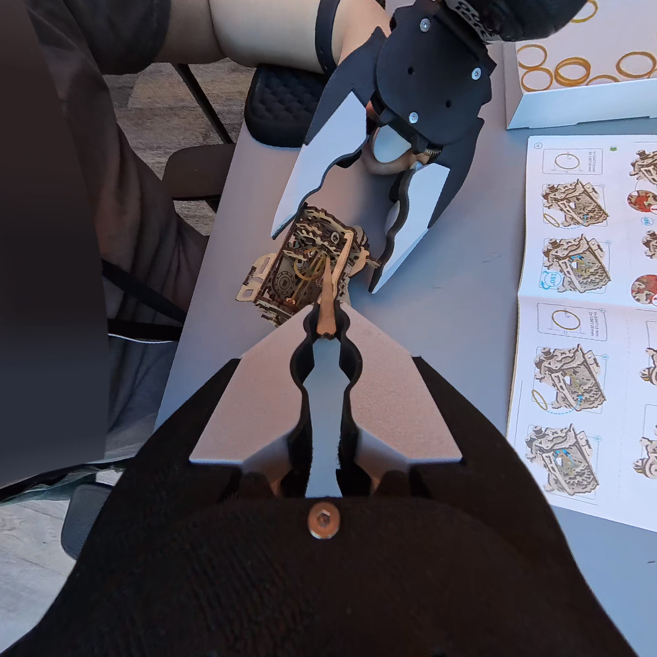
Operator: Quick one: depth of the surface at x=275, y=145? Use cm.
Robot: It's roughly 30.6 centimetres from the lens.
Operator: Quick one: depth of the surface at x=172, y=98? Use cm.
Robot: It's roughly 140.0 centimetres from the lens.
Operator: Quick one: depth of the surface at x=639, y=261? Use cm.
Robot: It's roughly 21.0 centimetres from the lens.
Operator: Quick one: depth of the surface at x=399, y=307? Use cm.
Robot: It's roughly 24.3 centimetres from the lens.
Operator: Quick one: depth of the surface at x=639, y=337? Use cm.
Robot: It's roughly 20.1 centimetres from the lens.
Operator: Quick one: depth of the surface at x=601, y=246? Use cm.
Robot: It's roughly 21.7 centimetres from the lens.
